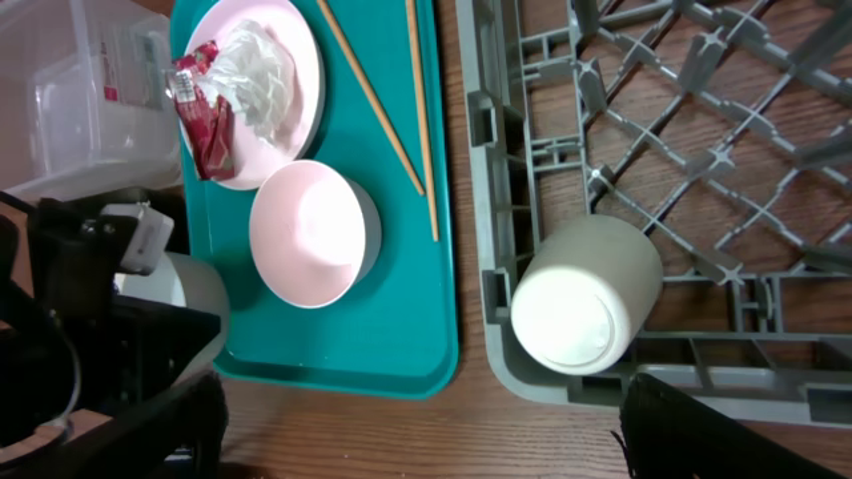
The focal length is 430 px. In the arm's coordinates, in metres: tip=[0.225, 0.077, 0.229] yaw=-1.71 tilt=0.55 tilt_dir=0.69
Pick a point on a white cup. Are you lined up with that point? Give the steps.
White cup: pixel (590, 286)
Where the gripper would land: (531, 295)
Error right in the picture ≈ 0.026 m
Error up in the picture ≈ 0.006 m
Picture right, in the arm's axes = (cos(yaw), sin(yaw)) = (cos(-1.71), sin(-1.71)) = (-0.139, -0.990)
Picture up, in the arm's axes = (-sin(yaw), cos(yaw)) = (0.990, -0.139)
Move = error right × picture right + error up × picture up = 0.026 × (-0.139, -0.990) + 0.006 × (0.990, -0.139) = (0.002, -0.027) m
New position = tip + move = (0.225, 0.077) + (0.002, -0.027) = (0.227, 0.050) m
Distance to move = √(0.002² + (-0.027)²) = 0.027 m
Lined up (within 0.02 m)? 0.027 ≥ 0.02, so no
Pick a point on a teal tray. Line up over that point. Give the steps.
Teal tray: pixel (370, 345)
Where the gripper would land: (531, 295)
Error right in the picture ≈ -0.161 m
Error up in the picture ≈ -0.081 m
Picture right, in the arm's axes = (cos(yaw), sin(yaw)) = (cos(-1.71), sin(-1.71)) = (-0.139, -0.990)
Picture up, in the arm's axes = (-sin(yaw), cos(yaw)) = (0.990, -0.139)
Move = error right × picture right + error up × picture up = -0.161 × (-0.139, -0.990) + (-0.081) × (0.990, -0.139) = (-0.058, 0.171) m
New position = tip + move = (0.225, 0.077) + (-0.058, 0.171) = (0.167, 0.248) m
Distance to move = √((-0.058)² + 0.171²) = 0.181 m
Lined up before the move (within 0.02 m)? 0.181 ≥ 0.02, so no
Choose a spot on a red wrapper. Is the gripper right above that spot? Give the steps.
Red wrapper: pixel (208, 121)
Where the gripper would land: (531, 295)
Error right in the picture ≈ -0.333 m
Error up in the picture ≈ 0.125 m
Picture right, in the arm's axes = (cos(yaw), sin(yaw)) = (cos(-1.71), sin(-1.71)) = (-0.139, -0.990)
Picture up, in the arm's axes = (-sin(yaw), cos(yaw)) = (0.990, -0.139)
Move = error right × picture right + error up × picture up = -0.333 × (-0.139, -0.990) + 0.125 × (0.990, -0.139) = (0.170, 0.312) m
New position = tip + move = (0.225, 0.077) + (0.170, 0.312) = (0.395, 0.389) m
Distance to move = √(0.170² + 0.312²) = 0.355 m
Lined up (within 0.02 m)? 0.355 ≥ 0.02, so no
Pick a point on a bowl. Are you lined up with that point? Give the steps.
Bowl: pixel (314, 226)
Where the gripper would land: (531, 295)
Error right in the picture ≈ -0.215 m
Error up in the picture ≈ 0.023 m
Picture right, in the arm's axes = (cos(yaw), sin(yaw)) = (cos(-1.71), sin(-1.71)) = (-0.139, -0.990)
Picture up, in the arm's axes = (-sin(yaw), cos(yaw)) = (0.990, -0.139)
Move = error right × picture right + error up × picture up = -0.215 × (-0.139, -0.990) + 0.023 × (0.990, -0.139) = (0.053, 0.210) m
New position = tip + move = (0.225, 0.077) + (0.053, 0.210) = (0.278, 0.287) m
Distance to move = √(0.053² + 0.210²) = 0.217 m
Lined up (within 0.02 m)? 0.217 ≥ 0.02, so no
